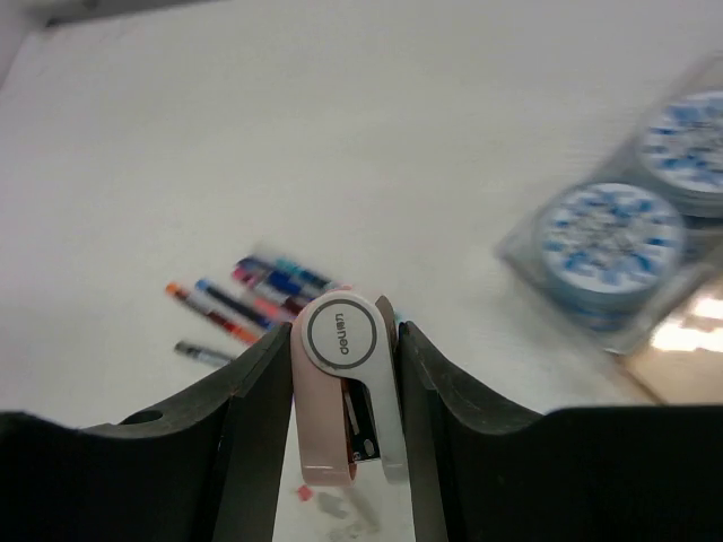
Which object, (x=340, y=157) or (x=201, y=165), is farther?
(x=201, y=165)

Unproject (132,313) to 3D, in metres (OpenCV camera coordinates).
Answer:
(-0.206, 0.035, 0.396)

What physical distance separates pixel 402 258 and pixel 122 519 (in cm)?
28.6

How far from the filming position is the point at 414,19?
393 millimetres

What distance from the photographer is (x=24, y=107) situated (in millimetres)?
560

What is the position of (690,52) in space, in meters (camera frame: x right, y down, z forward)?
(0.223, -0.151, 0.301)

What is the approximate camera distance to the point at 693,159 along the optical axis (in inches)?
8.24

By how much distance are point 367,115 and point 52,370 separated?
1.208 ft

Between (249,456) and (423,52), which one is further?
(423,52)

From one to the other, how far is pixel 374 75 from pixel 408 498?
33.3 centimetres

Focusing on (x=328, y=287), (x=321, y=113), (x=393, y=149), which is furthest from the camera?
(x=321, y=113)

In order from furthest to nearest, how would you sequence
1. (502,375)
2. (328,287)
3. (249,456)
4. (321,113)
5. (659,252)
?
1. (321,113)
2. (328,287)
3. (502,375)
4. (659,252)
5. (249,456)

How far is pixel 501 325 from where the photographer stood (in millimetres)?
289

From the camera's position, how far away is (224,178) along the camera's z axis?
0.41 m

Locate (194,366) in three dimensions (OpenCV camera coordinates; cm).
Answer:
(-13.6, 7.4, 35.7)

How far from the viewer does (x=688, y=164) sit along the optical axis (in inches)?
8.23

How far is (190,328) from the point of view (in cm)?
37.0

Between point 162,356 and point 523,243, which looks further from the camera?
point 162,356

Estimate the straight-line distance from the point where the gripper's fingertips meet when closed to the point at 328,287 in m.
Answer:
0.18

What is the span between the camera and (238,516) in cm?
7.8

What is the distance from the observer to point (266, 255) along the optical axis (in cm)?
36.6

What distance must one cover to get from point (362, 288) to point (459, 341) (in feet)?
0.26

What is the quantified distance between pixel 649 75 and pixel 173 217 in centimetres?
40.0

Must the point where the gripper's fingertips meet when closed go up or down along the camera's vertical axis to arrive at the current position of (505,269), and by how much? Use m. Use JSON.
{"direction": "up", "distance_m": 0.023}

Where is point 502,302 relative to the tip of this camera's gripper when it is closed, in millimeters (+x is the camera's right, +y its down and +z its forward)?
(96, -1, 144)

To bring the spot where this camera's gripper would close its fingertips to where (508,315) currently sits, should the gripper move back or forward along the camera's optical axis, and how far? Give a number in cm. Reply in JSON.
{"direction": "forward", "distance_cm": 14.0}

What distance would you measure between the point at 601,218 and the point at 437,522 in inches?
7.51
